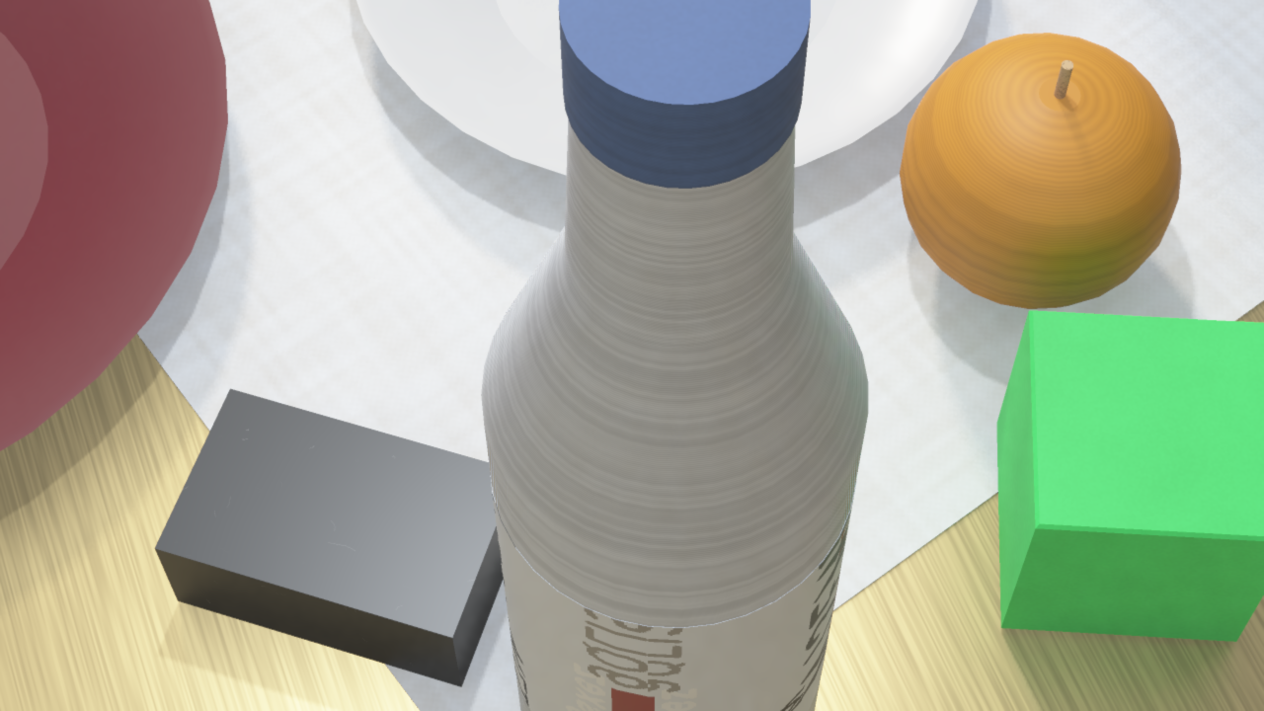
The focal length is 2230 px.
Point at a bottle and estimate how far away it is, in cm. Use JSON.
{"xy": [674, 380], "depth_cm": 30.7}
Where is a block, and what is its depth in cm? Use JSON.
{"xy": [338, 537], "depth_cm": 45.6}
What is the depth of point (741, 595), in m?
0.34
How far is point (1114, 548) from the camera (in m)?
0.44
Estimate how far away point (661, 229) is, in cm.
28.1
